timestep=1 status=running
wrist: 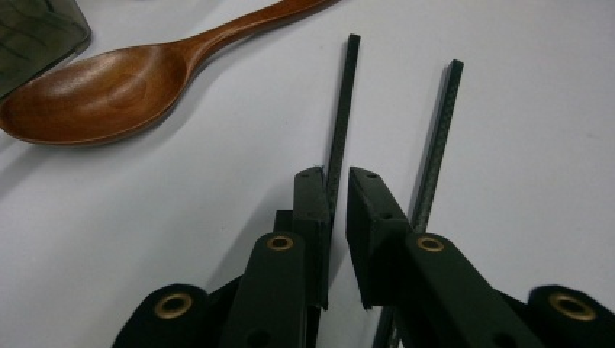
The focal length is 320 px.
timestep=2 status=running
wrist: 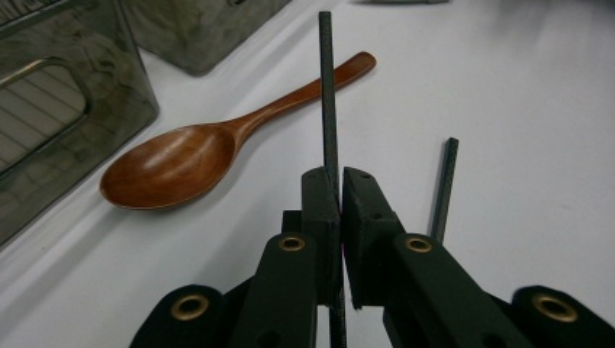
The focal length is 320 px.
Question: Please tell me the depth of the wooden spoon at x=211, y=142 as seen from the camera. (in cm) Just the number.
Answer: 16.4

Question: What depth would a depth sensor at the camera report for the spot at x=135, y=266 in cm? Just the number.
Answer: 14.1

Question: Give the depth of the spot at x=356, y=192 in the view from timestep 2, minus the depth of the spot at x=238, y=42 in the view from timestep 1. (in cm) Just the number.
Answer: -6.8

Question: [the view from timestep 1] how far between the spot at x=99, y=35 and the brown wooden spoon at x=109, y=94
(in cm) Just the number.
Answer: 5.2

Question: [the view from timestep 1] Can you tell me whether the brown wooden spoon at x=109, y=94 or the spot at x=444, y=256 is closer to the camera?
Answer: spot at x=444, y=256

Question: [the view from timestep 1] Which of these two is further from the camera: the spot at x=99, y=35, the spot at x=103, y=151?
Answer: spot at x=99, y=35

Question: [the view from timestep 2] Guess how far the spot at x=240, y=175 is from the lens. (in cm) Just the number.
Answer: 17.1

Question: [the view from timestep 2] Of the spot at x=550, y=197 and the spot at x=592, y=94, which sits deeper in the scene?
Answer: spot at x=592, y=94

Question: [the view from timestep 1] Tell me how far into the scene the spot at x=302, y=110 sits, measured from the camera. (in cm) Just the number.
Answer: 14.3

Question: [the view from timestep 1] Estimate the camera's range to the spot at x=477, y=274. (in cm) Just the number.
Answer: 6.0

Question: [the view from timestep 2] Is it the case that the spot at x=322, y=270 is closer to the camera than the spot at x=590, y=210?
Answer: yep

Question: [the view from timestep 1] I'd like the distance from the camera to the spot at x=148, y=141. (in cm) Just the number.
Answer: 12.7

